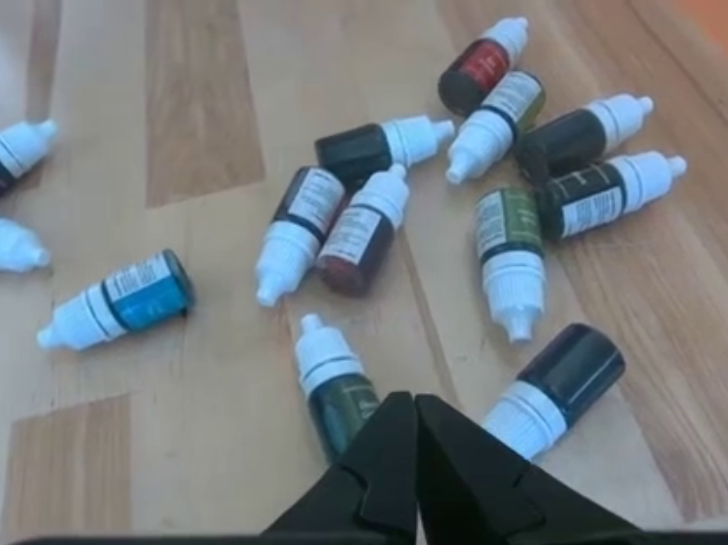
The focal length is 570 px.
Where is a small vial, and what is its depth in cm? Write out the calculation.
Pixel: (572, 373)
Edge pixels: (528, 365), (579, 416)
Size in pixels = √((579 − 528)² + (416 − 365)²) = 72 px
True size ≈ 1.8 cm
Depth = focal length × true size ÷ size in pixels = 570 × 1.8 ÷ 72 = 14.2 cm
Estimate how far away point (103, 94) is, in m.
0.249
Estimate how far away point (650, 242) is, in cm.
17.7
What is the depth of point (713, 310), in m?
0.164
